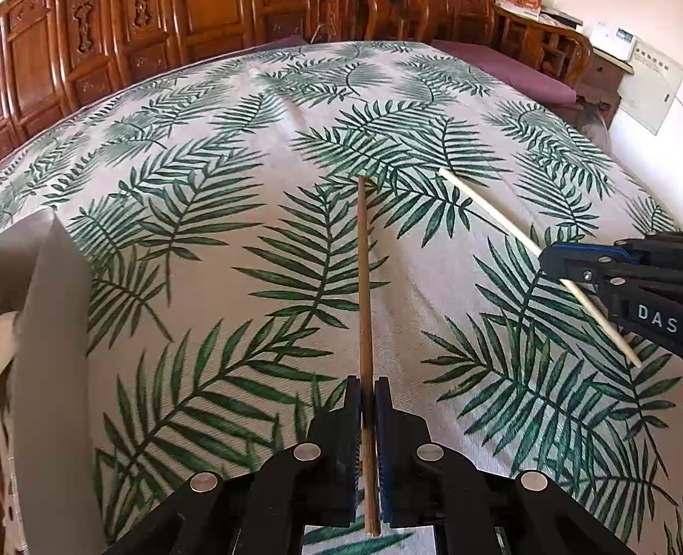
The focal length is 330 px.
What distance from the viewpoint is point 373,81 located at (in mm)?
360

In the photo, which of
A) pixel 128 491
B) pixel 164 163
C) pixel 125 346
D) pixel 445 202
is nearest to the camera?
pixel 128 491

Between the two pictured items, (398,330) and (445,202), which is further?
(445,202)

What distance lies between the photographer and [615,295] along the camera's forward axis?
0.10 m

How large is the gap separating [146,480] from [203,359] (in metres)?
0.06

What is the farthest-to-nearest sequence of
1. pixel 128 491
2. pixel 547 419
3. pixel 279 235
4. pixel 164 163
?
pixel 164 163 → pixel 279 235 → pixel 547 419 → pixel 128 491

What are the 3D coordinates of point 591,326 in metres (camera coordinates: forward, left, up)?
(0.151, -0.143, -0.026)

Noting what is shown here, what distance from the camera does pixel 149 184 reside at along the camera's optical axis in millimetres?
229

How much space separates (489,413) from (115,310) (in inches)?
7.87

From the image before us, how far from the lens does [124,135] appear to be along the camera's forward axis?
0.981ft

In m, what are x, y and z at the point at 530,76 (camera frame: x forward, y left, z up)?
(0.796, -0.580, 0.659)

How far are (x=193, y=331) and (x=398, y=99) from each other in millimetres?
306

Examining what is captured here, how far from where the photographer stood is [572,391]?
0.421 ft

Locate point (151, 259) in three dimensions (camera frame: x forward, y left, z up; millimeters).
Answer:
(180, 116, 13)

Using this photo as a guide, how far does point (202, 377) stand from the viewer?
0.14 meters

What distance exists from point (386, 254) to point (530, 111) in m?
0.34

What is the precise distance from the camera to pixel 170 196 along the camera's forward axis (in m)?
0.21

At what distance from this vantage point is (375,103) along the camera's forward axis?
30.8 centimetres

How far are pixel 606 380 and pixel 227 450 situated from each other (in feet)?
0.62

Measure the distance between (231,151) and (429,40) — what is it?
0.65 m

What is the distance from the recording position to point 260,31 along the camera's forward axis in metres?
0.89

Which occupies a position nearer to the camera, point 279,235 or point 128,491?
point 128,491

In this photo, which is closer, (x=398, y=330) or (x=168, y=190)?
(x=398, y=330)
